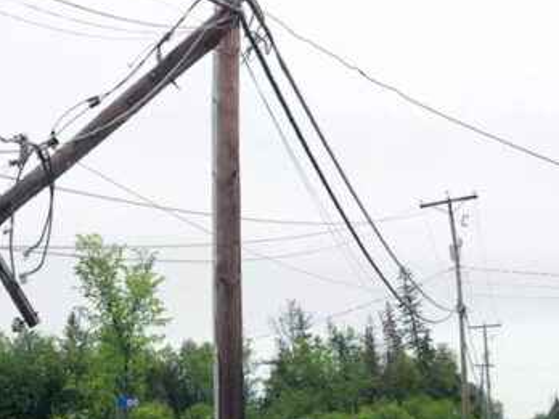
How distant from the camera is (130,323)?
162 ft

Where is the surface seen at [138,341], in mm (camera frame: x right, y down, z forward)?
(-4499, 4215, 49783)

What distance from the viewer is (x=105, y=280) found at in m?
49.0

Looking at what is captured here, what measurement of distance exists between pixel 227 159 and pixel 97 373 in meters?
33.5

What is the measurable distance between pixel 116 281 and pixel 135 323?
1.50 metres

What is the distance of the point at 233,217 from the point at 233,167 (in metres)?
0.64

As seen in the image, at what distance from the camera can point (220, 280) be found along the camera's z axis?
19.9m

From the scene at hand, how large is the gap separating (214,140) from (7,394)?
50323mm

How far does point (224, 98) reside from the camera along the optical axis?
20.3m

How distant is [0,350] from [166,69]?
175 feet

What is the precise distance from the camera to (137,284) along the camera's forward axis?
4900cm

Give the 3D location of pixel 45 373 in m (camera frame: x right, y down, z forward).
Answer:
(-10.31, 7.23, 68.56)

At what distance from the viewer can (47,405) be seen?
68.3 meters

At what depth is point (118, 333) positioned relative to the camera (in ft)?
162

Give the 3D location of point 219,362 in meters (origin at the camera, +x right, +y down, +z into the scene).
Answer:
(-0.76, 1.93, 19.73)

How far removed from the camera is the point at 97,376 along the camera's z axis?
52.4 meters

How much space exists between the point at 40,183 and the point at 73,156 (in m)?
0.65

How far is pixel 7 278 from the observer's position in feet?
52.8
